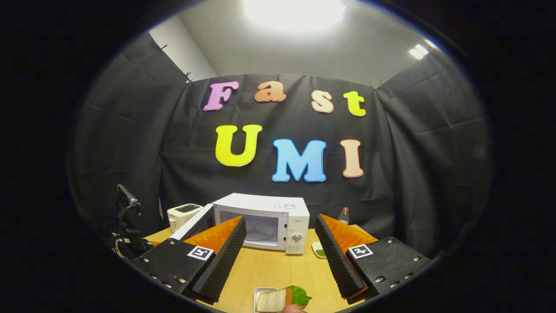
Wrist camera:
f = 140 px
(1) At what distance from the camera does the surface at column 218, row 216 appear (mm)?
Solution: ~508 millimeters
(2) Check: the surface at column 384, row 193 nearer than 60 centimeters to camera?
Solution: No
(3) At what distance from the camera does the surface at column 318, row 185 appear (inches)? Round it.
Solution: ~33 inches
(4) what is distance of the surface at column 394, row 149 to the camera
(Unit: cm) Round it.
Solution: ~77 centimeters
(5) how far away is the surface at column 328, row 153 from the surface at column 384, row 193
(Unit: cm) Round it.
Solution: ~56 centimeters
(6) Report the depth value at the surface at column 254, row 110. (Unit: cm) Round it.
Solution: ~91 centimeters
